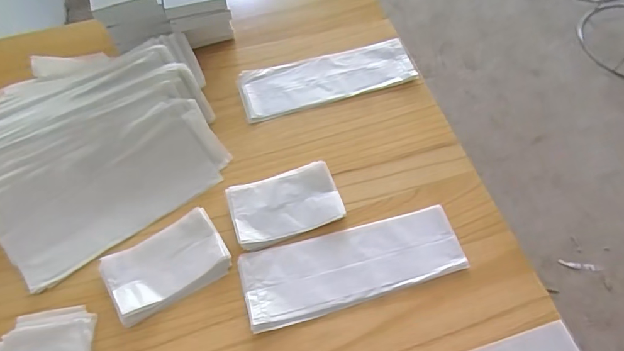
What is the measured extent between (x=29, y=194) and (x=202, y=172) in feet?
0.64

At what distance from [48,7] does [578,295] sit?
60.14 inches

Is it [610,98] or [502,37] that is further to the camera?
[502,37]

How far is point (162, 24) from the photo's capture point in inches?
23.24

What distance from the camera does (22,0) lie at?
111.7 centimetres

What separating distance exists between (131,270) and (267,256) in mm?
152

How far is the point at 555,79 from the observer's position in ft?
3.87

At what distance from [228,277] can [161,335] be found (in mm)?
90

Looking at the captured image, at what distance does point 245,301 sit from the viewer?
0.46 m

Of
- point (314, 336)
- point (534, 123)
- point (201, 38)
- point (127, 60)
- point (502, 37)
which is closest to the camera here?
point (314, 336)

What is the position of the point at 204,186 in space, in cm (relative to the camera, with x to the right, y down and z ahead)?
(-13.8, 1.4, 54.1)

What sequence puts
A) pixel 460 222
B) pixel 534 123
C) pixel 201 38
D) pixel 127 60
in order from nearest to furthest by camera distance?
pixel 460 222
pixel 127 60
pixel 201 38
pixel 534 123

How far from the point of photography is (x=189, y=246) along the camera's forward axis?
1.605 feet

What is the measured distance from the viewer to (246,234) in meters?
0.49

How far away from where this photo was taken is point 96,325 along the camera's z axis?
1.487ft

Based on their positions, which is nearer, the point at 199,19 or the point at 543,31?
the point at 199,19

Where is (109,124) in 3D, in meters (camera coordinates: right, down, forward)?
(-0.247, -0.062, 0.516)

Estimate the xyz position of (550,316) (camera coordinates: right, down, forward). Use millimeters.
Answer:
(247, 147, 441)

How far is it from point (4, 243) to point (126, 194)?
0.14m

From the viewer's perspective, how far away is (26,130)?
19.70 inches

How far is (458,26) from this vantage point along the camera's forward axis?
1.29 metres

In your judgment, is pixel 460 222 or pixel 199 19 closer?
pixel 460 222

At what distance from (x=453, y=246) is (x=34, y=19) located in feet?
4.03
